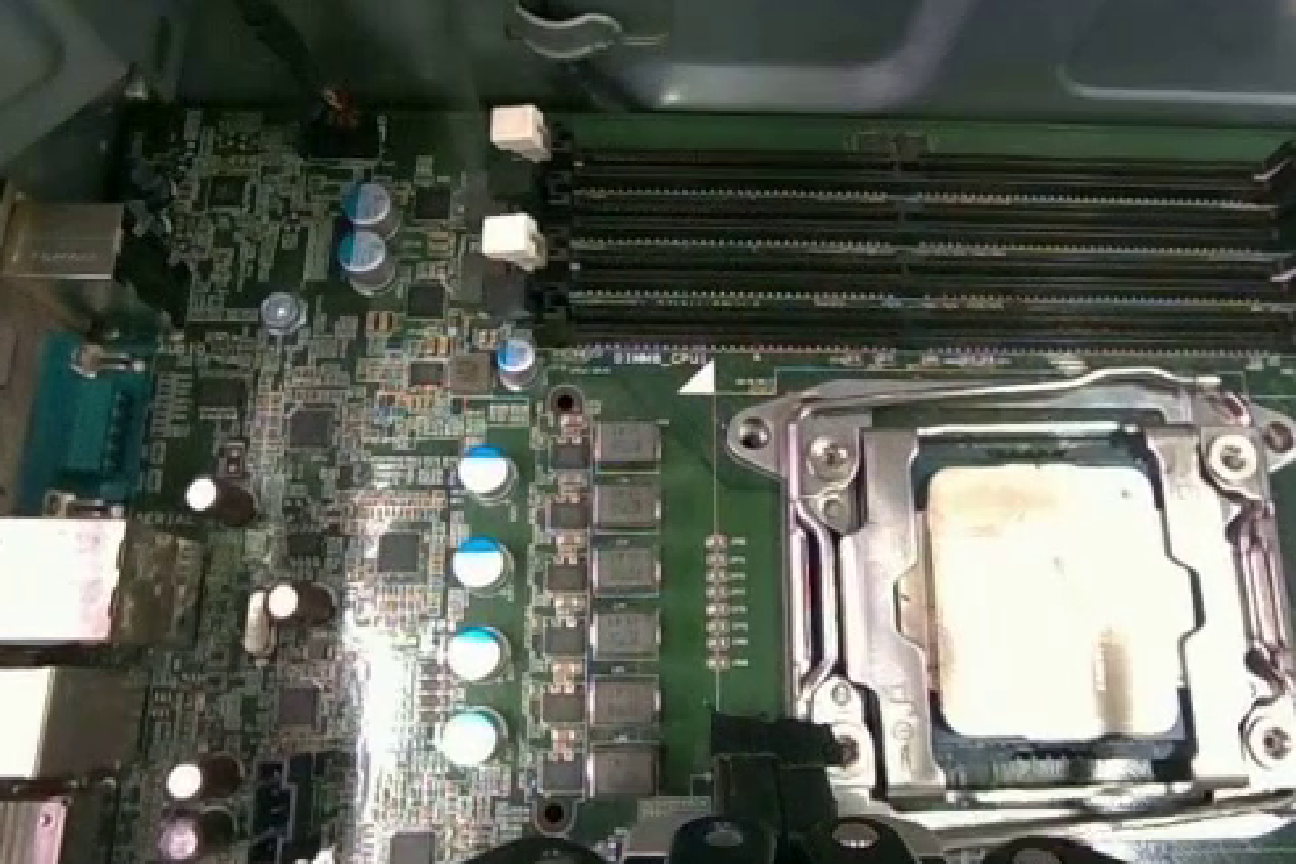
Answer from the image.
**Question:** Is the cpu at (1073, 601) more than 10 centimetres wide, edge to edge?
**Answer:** no

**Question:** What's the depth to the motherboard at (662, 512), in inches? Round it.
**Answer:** about 7 inches

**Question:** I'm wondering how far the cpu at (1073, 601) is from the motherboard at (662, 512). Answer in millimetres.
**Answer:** about 69 millimetres

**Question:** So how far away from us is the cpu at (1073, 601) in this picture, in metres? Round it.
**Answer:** about 0.17 metres

